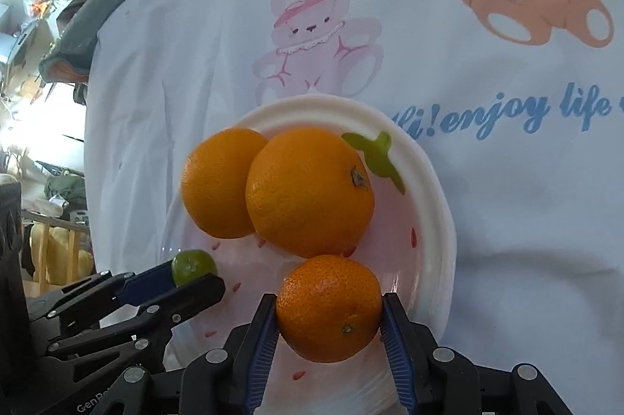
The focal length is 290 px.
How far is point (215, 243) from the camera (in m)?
0.20
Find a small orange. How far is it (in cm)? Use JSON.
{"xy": [329, 309], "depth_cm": 9.7}
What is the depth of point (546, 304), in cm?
9.3
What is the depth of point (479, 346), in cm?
10.6
